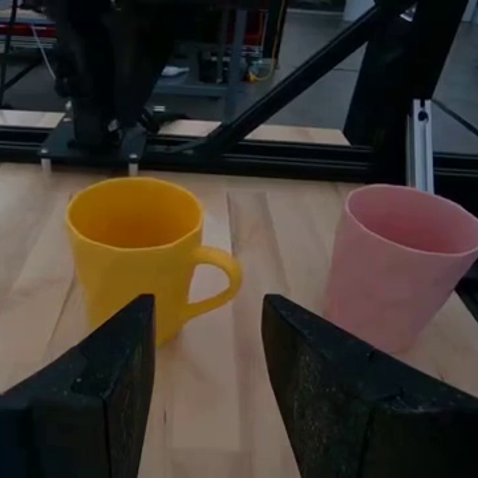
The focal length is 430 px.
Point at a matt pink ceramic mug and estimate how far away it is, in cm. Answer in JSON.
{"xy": [384, 283], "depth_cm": 27.9}
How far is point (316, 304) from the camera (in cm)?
35.6
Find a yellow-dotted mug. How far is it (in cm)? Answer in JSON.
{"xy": [134, 218], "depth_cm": 31.3}
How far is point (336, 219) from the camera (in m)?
0.467
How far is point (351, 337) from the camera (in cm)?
8.0
